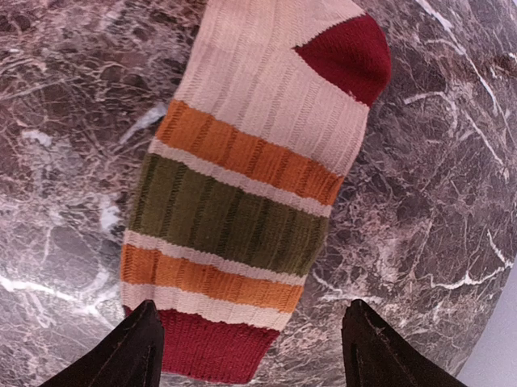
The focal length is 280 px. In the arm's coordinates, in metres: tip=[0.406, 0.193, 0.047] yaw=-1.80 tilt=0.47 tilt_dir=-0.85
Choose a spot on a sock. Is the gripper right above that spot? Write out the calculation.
Sock: at (254, 149)
Spot straight below the gripper: (236, 303)
Offset right in the picture ≈ 0.007 m
Offset up in the picture ≈ 0.068 m
Picture right, in the arm's axes = (cos(yaw), sin(yaw)) = (cos(-1.80), sin(-1.80)) = (-0.227, -0.974)
Picture up, in the arm's axes = (-sin(yaw), cos(yaw)) = (0.974, -0.227)
Move = offset right * picture right + offset up * picture up = 0.007 * (-0.227, -0.974) + 0.068 * (0.974, -0.227) = (0.065, -0.022) m
Goal = tip + move = (0.406, 0.193) + (0.065, -0.022) = (0.471, 0.171) m
Length of the move = sqrt(0.065^2 + (-0.022)^2) = 0.069 m
Lined up (within 0.02 m)? 0.069 >= 0.02, so no
